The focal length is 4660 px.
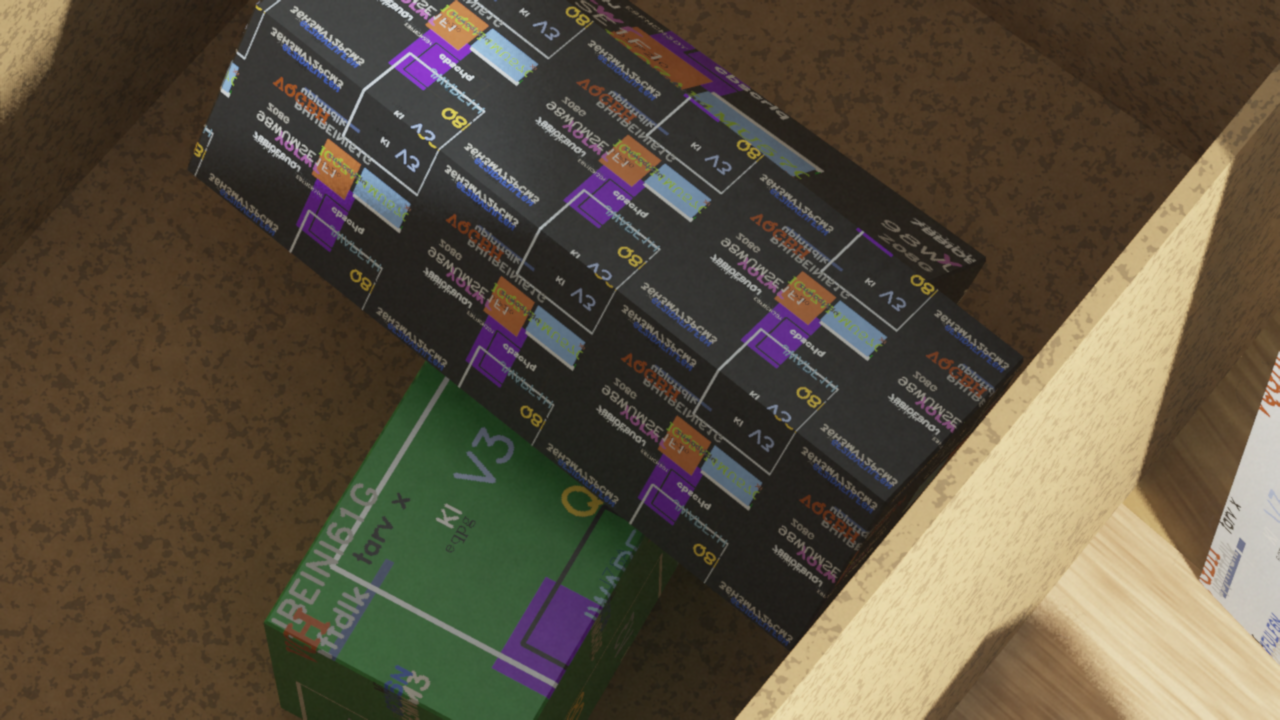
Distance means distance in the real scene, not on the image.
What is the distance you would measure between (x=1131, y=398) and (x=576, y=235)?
0.154 meters

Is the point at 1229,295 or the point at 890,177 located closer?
the point at 1229,295

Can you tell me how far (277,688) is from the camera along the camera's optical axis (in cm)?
127.2

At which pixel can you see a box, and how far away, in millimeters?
(609, 279), 1171 millimeters

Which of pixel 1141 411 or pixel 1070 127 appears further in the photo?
pixel 1070 127

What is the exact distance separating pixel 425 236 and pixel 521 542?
89 millimetres

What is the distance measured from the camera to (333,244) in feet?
3.999

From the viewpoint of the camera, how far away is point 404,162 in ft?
3.900

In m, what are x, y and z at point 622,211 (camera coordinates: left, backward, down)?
(0.004, -1.188, -0.038)

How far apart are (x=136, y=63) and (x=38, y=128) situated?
0.144 ft

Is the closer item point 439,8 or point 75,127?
point 439,8

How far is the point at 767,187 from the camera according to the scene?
1.212m

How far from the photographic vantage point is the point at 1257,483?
122.1 centimetres

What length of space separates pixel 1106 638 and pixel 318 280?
0.810 feet

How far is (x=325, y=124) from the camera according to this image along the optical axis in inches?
47.14

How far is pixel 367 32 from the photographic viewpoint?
119.7cm

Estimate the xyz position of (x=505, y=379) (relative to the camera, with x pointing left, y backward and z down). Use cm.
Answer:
(3.5, -120.9, 0.5)

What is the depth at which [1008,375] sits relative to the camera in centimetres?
120.0
